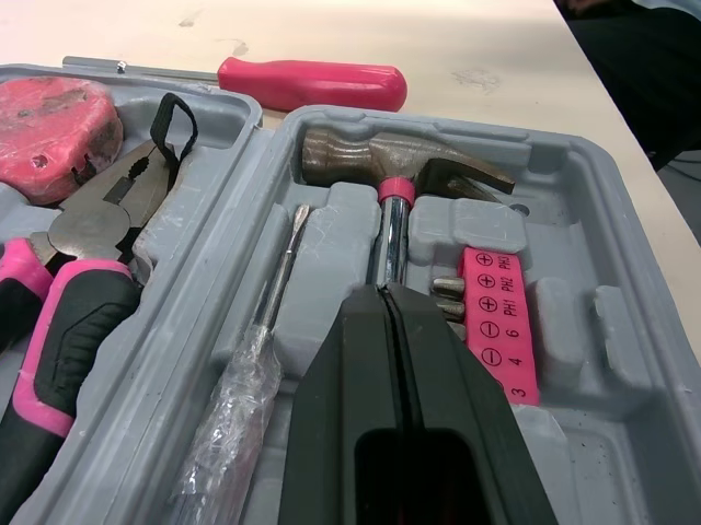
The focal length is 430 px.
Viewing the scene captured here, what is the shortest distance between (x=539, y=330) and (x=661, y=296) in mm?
35

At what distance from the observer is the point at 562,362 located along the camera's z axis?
0.343ft

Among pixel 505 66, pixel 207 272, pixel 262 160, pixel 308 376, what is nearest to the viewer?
pixel 308 376

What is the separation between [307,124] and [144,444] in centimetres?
12.1

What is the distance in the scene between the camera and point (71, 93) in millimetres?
161

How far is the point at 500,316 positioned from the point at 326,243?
0.171 ft

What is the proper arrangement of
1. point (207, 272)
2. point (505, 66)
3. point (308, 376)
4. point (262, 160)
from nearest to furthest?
point (308, 376) < point (207, 272) < point (262, 160) < point (505, 66)

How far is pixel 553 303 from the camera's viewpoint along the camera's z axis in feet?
0.38

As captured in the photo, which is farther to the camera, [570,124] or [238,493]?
[570,124]

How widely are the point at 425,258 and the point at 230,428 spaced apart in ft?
0.23

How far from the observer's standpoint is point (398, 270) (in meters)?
0.12

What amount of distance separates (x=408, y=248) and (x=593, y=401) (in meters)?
0.06

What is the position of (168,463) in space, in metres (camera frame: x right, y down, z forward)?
(-0.037, 0.040, 0.087)

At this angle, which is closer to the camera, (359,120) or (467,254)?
(467,254)

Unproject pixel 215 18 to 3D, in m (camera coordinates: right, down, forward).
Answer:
(-0.088, -0.160, 0.277)

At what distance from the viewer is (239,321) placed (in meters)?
0.11

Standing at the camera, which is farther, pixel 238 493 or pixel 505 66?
pixel 505 66

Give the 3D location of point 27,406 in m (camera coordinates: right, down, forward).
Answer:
(-0.068, 0.030, 0.090)

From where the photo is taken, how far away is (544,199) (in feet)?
0.52

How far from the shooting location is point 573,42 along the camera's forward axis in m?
0.27

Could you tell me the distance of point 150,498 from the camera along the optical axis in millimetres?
82

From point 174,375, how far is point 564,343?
0.308 ft

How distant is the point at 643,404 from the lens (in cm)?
10.1
